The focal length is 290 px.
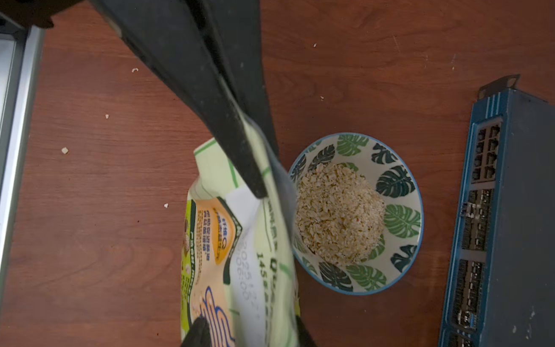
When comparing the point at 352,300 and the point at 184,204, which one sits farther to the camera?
the point at 352,300

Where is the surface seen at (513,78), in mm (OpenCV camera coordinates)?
(246, -93, 326)

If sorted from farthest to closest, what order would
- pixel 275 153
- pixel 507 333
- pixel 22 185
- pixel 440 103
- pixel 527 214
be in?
pixel 440 103
pixel 527 214
pixel 507 333
pixel 22 185
pixel 275 153

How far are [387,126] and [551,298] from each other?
209mm

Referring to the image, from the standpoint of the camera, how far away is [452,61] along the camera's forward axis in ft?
1.19

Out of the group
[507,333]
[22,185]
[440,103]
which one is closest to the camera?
[22,185]

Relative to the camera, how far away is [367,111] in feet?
1.06

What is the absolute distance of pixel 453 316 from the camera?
29.8 centimetres

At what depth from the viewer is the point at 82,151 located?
0.24 meters

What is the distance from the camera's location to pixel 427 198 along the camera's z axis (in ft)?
1.07

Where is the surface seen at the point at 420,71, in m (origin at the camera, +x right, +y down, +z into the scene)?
(0.164, -0.111, 0.349)

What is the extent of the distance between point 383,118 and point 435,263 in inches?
5.97

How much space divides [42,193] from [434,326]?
0.39 metres

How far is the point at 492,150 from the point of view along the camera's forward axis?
1.036 feet

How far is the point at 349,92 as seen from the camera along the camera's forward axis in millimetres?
322

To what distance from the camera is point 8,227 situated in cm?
22.3

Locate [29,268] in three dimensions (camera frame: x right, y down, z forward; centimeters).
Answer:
(-21.0, 7.5, 22.3)

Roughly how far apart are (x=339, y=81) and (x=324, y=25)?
64mm

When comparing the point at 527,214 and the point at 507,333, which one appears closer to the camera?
the point at 507,333

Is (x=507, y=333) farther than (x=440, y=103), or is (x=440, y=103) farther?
(x=440, y=103)

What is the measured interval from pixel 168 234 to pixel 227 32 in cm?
22.0

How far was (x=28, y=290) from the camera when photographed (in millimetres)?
220

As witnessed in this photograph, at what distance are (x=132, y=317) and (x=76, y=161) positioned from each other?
0.14 m
